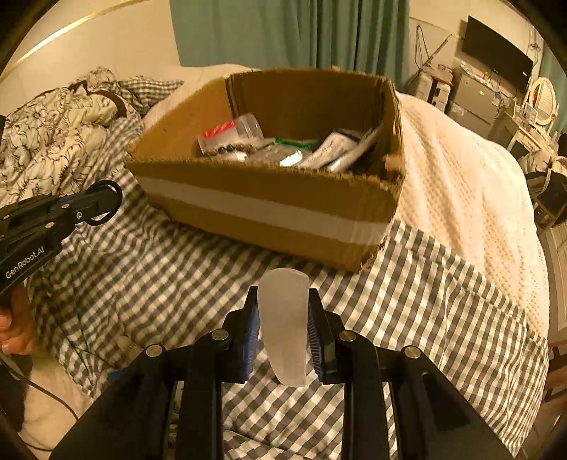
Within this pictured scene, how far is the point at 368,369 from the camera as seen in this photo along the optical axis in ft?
0.197

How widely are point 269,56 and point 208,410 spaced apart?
2173 mm

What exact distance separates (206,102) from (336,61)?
1.641 m

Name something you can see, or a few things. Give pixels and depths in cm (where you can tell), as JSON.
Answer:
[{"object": "thin black hair tie", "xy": [120, 195]}, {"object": "pale translucent curved strip", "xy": [283, 325], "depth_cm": 13.2}]

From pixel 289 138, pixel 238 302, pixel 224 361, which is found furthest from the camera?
pixel 289 138

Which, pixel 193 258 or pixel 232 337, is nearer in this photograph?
pixel 232 337

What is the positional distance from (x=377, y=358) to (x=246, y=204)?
131 mm

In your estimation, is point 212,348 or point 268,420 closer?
point 212,348

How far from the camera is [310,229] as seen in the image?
0.163 m

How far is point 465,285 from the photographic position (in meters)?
0.204

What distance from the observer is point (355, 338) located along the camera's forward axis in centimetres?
7.8

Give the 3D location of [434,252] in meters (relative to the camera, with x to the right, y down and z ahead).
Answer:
(0.192, 0.019, 0.230)

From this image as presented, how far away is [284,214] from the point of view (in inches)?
6.19

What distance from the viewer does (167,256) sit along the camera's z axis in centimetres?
24.4

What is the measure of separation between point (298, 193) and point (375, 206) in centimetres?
4.8

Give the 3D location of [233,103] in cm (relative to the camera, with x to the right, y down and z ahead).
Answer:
(-7.8, -20.8, 28.6)

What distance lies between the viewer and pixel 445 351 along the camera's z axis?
6.86 inches

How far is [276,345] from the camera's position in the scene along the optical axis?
0.133 metres
